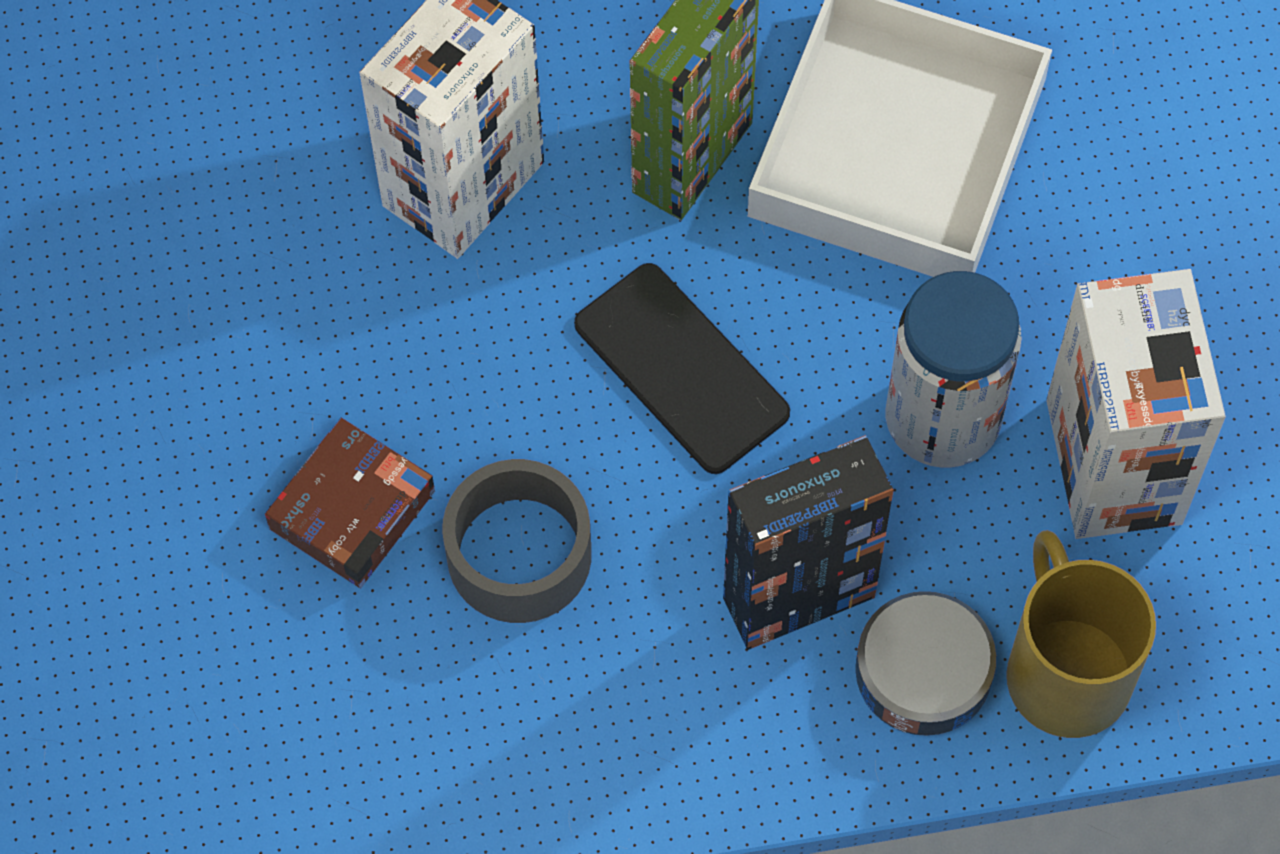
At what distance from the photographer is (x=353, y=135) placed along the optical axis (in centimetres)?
214.3

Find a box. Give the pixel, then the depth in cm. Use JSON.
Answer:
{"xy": [350, 502], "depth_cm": 200.6}

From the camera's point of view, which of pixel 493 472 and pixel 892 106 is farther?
pixel 892 106

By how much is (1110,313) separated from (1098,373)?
40 millimetres

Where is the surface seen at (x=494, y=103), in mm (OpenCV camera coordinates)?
(-91, -202, 1993)

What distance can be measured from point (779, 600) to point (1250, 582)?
31.0 cm

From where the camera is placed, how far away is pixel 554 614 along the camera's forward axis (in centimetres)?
200.5

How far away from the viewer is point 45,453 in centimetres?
205.1

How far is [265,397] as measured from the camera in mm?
2066

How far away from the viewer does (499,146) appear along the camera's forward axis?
6.710ft

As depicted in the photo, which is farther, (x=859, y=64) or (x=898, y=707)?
(x=859, y=64)

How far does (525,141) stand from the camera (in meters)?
2.08

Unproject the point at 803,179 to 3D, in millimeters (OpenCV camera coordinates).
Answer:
(109, -165, 2124)

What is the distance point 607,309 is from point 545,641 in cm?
23.0

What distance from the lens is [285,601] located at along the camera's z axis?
2009mm

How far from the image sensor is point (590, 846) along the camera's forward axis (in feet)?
6.38

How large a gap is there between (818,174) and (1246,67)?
303 millimetres
